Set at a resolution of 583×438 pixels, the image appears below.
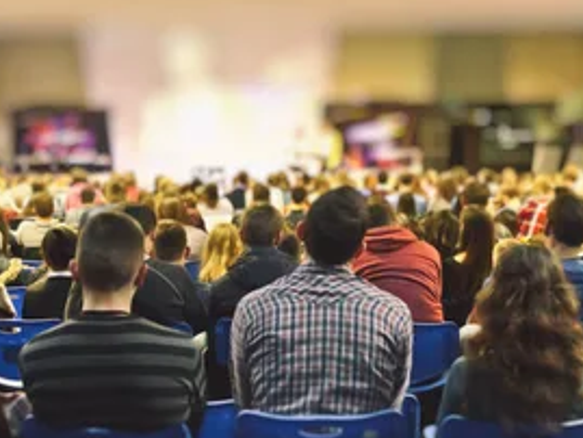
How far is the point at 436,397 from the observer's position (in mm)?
4900

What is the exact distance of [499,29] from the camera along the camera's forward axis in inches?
902

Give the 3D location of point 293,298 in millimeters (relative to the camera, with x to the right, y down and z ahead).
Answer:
(6, 248, 3338)

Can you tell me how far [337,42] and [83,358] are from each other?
67.8 feet

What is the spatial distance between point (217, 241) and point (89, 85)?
1797 centimetres

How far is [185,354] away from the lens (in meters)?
3.10

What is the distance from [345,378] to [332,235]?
1.55 ft

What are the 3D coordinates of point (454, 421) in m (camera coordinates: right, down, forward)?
(0.44, 0.55, 2.92)

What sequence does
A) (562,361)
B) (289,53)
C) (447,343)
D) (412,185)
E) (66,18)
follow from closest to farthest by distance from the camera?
(562,361)
(447,343)
(412,185)
(66,18)
(289,53)

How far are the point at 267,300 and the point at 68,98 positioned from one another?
20.7 meters

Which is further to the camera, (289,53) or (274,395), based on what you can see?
(289,53)

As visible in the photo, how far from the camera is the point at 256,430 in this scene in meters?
2.91

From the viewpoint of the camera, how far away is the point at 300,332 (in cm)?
328

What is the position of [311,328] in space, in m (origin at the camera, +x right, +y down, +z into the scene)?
(0.06, 0.34, 3.28)

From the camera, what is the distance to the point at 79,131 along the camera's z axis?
22.7 m

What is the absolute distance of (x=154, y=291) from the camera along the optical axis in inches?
182

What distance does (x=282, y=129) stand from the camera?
22478mm

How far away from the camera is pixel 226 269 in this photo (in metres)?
5.57

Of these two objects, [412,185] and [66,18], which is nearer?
[412,185]

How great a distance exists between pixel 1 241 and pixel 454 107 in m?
18.0

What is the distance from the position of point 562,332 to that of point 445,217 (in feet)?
9.83

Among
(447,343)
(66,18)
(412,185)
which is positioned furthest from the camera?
(66,18)

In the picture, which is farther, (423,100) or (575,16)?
(423,100)
